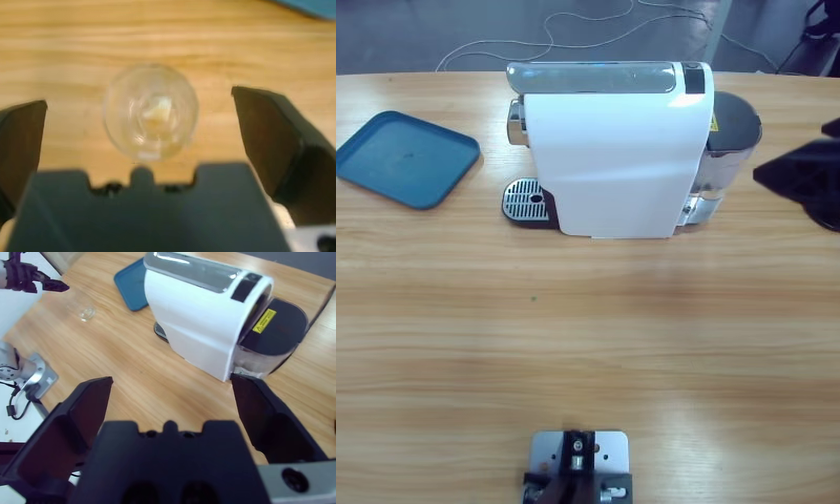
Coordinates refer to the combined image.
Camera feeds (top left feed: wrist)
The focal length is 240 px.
From where the picture was taken, pixel (286, 31) is about 24.7 cm away.
Pixel (140, 46) appears at a camera distance of 25.8 cm.
The image puts pixel (221, 152) at a depth of 25.5 cm.
The z-distance from the camera to pixel (124, 157) is 26.2 cm.
Pixel (204, 131) and pixel (140, 46) sit about 11.5 cm from each other.
Pixel (72, 52) and pixel (332, 133) sit about 28.2 cm from each other.
